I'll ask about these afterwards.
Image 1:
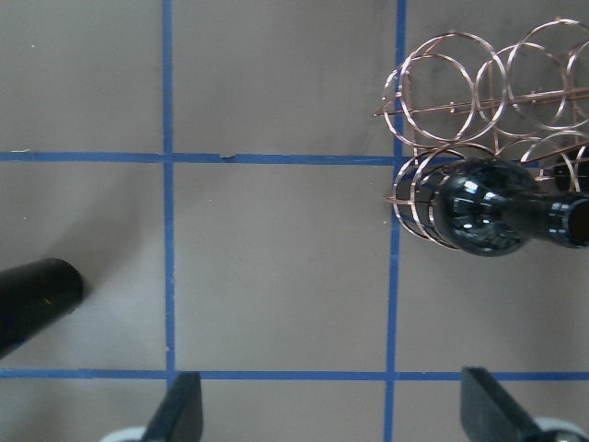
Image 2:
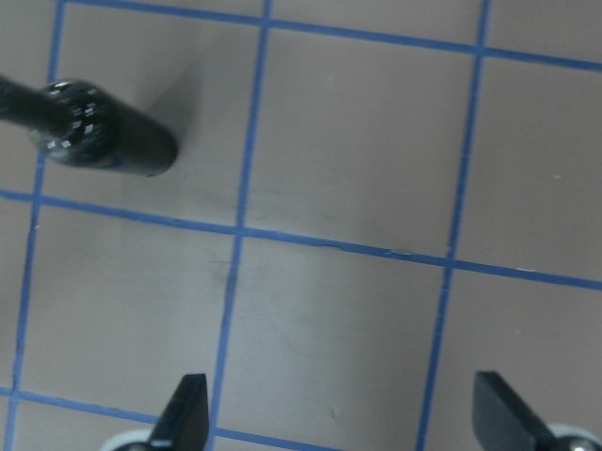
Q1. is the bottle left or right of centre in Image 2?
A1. left

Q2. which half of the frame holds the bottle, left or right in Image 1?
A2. right

